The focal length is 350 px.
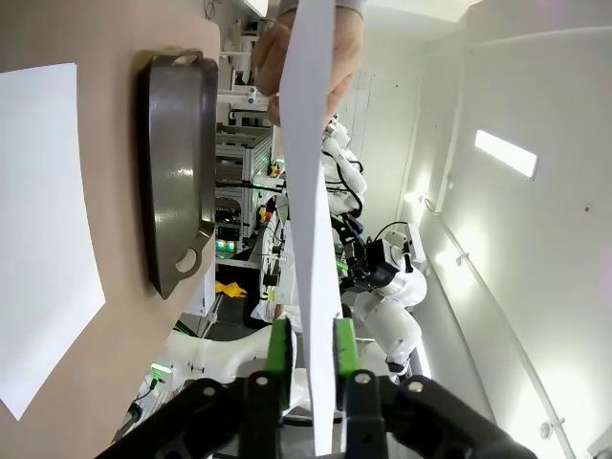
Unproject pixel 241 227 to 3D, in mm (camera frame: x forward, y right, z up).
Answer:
(2264, -423, 40)

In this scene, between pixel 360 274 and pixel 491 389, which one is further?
pixel 491 389

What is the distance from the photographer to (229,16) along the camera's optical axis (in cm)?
313.8

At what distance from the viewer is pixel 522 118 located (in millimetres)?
2203

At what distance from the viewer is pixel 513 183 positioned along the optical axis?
236.7 cm

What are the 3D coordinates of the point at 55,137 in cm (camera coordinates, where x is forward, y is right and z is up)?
(26.5, -24.2, 9.3)

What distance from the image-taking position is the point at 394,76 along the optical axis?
414.5 cm

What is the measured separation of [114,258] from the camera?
41.3 cm

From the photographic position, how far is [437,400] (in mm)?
87

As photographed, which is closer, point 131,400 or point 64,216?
point 64,216

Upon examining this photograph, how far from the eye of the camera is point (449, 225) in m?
3.51

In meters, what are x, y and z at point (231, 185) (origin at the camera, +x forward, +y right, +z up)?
(2.046, -0.444, 0.285)

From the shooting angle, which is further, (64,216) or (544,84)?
(544,84)

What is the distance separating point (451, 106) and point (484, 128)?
2.526 feet

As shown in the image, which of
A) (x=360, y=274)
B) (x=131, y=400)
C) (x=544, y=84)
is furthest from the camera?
(x=544, y=84)

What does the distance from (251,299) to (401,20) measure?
136.31 inches

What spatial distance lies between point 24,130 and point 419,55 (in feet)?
15.53

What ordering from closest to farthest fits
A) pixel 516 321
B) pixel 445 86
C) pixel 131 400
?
pixel 131 400
pixel 516 321
pixel 445 86

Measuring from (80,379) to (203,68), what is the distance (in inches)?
22.36

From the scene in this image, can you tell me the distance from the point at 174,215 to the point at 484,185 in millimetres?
2934

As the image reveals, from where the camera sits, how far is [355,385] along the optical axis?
0.10m

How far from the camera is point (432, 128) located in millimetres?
4029

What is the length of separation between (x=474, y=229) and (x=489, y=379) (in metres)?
1.37
